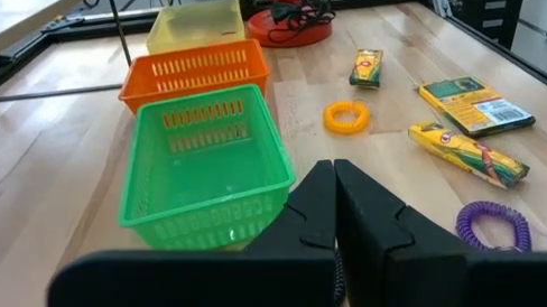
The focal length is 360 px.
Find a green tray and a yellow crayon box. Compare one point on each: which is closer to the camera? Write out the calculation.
Green tray: at (210, 173), depth: about 33.5 cm
Yellow crayon box: at (485, 163), depth: about 29.0 cm
Comparison: 29.0 < 33.5
Answer: yellow crayon box
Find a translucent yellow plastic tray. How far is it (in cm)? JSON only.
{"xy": [204, 22], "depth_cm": 62.8}
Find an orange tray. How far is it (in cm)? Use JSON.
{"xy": [179, 73], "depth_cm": 45.3}
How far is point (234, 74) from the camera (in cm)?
46.9
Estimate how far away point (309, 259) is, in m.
0.04
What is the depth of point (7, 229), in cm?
29.4
